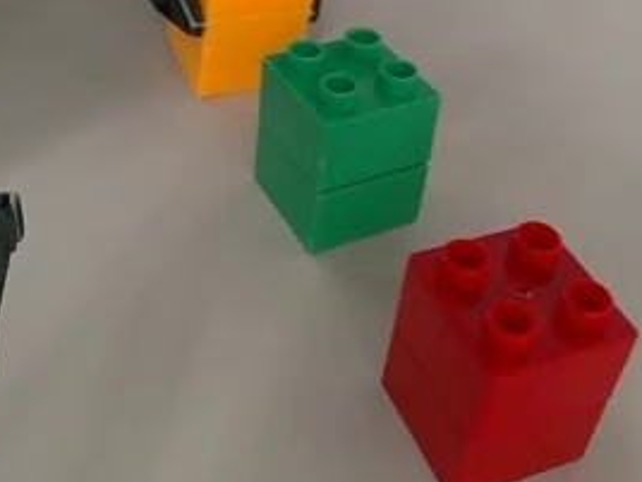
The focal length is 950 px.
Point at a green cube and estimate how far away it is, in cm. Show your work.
Pixel: (350, 111)
Edges: (260, 128), (434, 90)
Apparent size = √((434 − 260)² + (128 − 90)²) = 178 px
Physical size ≈ 4.4 cm
Distance from the camera = focal length × physical size / apparent size = 950 × 4.4 / 178 = 23.5 cm
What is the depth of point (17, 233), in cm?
10.6
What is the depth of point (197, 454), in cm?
18.6
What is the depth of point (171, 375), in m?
0.20
